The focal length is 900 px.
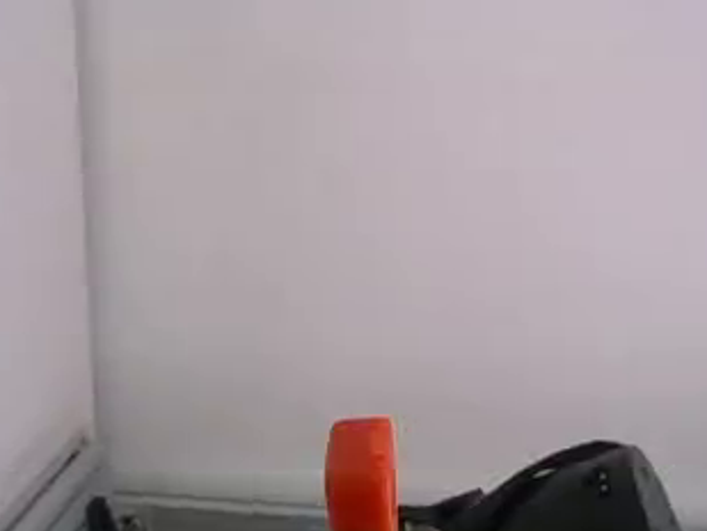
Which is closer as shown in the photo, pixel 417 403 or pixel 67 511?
pixel 67 511

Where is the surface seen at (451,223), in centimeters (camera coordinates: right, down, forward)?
(10.4, -4.5, 94.0)

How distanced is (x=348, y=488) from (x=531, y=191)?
86.0 cm

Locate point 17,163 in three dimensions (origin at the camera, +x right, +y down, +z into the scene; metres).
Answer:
(-0.303, -0.092, 0.818)

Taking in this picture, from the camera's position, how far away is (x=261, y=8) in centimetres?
90.8

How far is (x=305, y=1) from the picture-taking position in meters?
0.90

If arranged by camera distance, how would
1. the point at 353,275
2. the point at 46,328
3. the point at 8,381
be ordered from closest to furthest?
1. the point at 8,381
2. the point at 46,328
3. the point at 353,275

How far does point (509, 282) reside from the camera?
3.111ft

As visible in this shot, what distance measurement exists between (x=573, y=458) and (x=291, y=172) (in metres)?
0.69

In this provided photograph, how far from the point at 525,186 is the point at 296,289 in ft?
0.88

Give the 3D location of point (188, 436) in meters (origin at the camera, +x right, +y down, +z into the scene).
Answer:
(-0.187, 0.194, 1.030)

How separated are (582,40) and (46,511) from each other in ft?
2.27

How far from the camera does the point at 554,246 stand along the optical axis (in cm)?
93.3

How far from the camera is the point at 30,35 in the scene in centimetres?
83.1

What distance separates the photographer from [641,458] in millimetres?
292

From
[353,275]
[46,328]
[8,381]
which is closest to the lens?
[8,381]

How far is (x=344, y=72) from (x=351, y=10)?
62mm

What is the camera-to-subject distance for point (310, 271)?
0.97 metres

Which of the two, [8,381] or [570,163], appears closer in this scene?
[8,381]

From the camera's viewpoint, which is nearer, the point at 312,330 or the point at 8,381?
the point at 8,381

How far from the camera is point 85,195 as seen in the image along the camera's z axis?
0.97 m

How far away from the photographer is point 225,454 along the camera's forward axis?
1.03 metres

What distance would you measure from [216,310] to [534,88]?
0.41m
